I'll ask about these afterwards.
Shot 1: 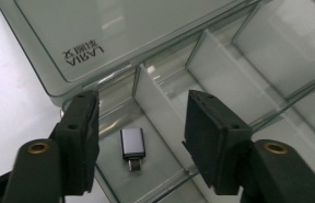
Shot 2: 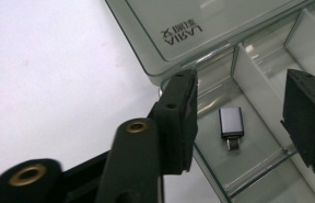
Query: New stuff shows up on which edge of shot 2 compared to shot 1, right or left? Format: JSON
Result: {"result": "left"}
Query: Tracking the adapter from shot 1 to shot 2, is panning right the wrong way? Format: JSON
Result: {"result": "no"}
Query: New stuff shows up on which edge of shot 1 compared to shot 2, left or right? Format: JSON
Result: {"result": "right"}
